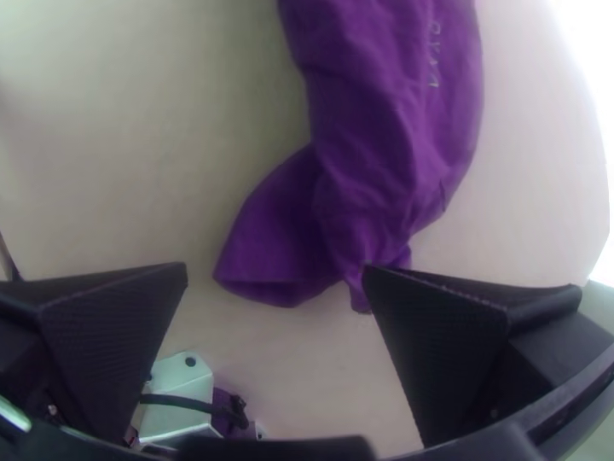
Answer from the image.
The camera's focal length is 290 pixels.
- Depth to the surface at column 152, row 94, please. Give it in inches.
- 5.7 inches
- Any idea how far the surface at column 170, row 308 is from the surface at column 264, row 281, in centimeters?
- 6.5 centimeters
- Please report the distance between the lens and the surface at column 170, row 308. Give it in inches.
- 3.7 inches
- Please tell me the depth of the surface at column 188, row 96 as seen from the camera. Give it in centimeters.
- 15.2 centimeters
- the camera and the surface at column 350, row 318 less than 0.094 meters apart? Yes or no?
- no
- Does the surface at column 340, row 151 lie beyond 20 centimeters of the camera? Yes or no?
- no
